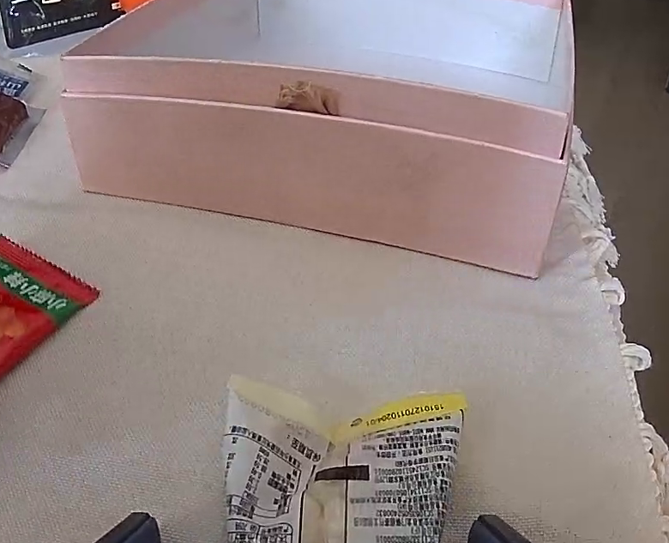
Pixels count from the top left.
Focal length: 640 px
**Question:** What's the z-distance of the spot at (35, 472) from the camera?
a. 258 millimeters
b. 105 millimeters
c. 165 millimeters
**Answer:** c

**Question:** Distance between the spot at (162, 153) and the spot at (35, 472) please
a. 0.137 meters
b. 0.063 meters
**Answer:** a

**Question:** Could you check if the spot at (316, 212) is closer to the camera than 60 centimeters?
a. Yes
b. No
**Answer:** a

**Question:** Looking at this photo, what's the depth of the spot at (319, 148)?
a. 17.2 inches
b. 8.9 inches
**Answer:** b

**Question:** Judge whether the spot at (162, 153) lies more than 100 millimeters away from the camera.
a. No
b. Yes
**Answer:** b

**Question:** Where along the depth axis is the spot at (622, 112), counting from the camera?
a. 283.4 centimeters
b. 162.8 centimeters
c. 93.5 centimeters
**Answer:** b

